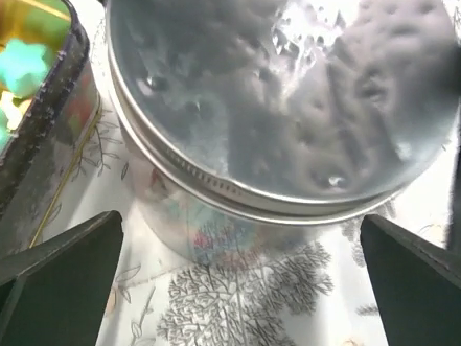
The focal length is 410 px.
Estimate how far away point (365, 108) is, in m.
0.09
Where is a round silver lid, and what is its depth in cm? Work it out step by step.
Location: (284, 49)
Endpoints: (112, 65), (454, 65)
Span in the image = 454 - 112 = 342 px
Actual span ~ 7.8 cm
Depth = focal length * actual span / span in the image = 410 * 7.8 / 342 = 9.4 cm
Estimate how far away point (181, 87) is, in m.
0.09
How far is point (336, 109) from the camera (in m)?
0.09
